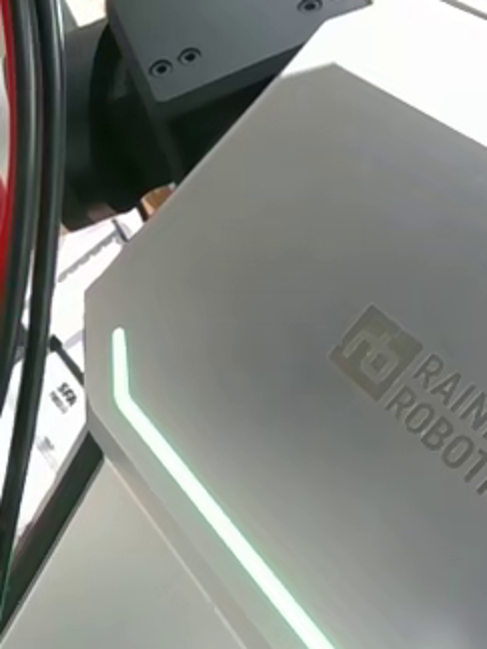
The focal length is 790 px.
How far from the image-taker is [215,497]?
197mm

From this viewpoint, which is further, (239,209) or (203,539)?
(239,209)

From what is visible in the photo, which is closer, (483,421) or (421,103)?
(483,421)

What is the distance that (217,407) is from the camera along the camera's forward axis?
20.6cm

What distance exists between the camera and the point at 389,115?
0.207 metres

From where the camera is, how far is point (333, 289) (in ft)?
0.649

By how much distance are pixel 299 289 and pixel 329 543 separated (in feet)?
0.211

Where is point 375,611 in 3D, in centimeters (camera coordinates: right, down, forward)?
(2.7, 6.0, 16.5)

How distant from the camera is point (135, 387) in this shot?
225 millimetres

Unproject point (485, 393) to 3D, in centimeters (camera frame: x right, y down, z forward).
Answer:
(5.0, 1.5, 16.8)

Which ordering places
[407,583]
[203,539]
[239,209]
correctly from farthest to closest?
[239,209], [203,539], [407,583]

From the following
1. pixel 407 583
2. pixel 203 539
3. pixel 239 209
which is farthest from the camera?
pixel 239 209

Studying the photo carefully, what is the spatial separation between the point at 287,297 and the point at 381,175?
38mm

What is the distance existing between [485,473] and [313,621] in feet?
0.161

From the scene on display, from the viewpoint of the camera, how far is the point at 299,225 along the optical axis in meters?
0.210

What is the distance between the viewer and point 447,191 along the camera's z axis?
0.190m

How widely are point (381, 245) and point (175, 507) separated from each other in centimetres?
8.3

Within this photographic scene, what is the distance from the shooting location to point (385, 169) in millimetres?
202

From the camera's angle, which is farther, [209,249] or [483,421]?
[209,249]

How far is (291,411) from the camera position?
0.193m

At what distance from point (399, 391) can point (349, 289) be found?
0.099 ft

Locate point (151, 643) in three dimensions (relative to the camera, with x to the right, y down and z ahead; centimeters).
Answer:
(-2.6, 8.9, 21.5)

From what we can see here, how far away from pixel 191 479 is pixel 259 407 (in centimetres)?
2.6
